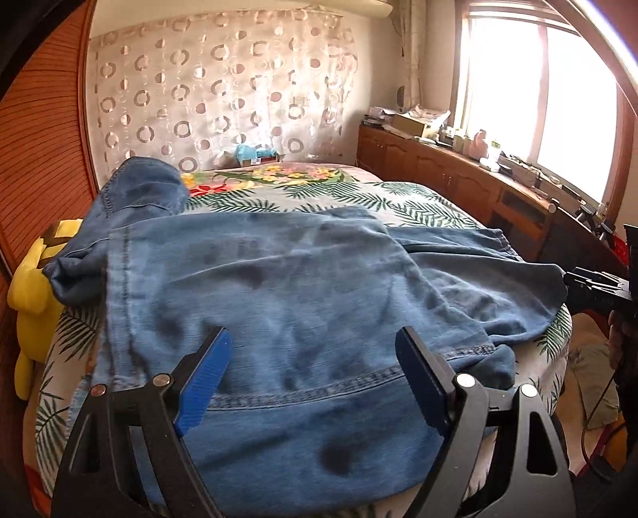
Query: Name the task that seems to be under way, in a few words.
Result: Folding a denim garment
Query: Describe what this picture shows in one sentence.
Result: A blue denim garment is spread out on a bed with leaf-patterned bedding, with black gripper jaws in the foreground and a wooden cabinet beneath a bright window in the background.
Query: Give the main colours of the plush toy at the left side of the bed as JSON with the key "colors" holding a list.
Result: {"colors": ["yellow", "black"]}
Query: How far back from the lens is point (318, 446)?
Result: around 10.9 cm
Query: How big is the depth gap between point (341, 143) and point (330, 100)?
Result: around 28.3 cm
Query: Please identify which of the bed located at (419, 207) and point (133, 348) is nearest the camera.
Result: point (133, 348)
